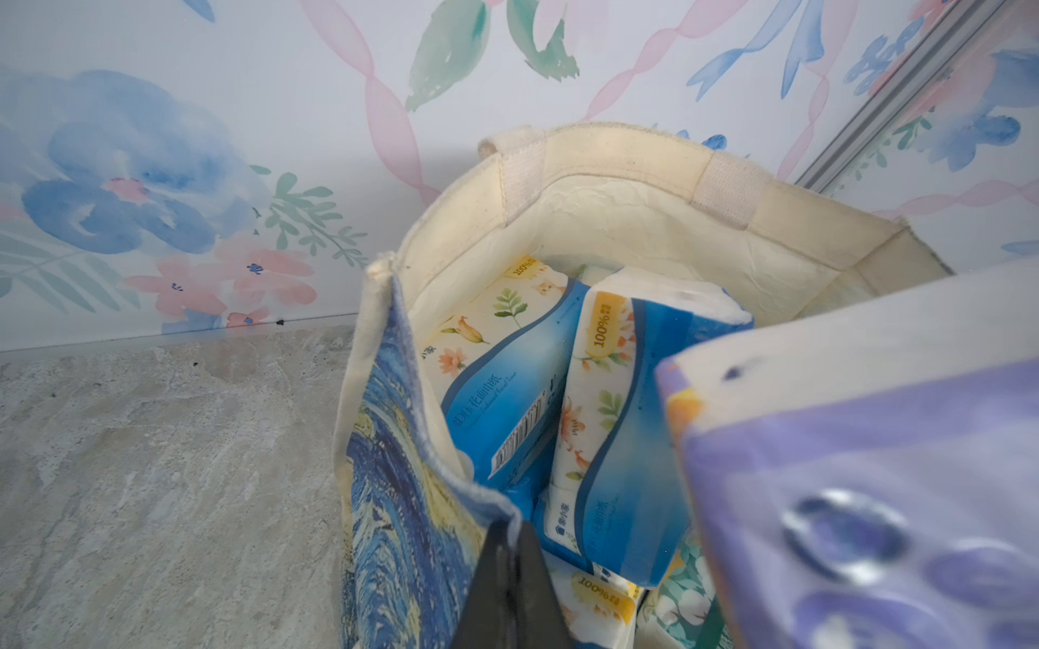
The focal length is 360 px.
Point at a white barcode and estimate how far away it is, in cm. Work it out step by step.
Location: (521, 431)
Endpoints: (491, 472), (547, 397)
Size in pixels = sqrt((547 - 491)^2 + (472 - 397)^2) = 94 px
Real size: about 4.2 cm
Depth = focal length * real size / size in pixels = 360 * 4.2 / 94 = 16.1 cm
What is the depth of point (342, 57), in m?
0.257
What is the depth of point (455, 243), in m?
0.175
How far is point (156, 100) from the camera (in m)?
0.239
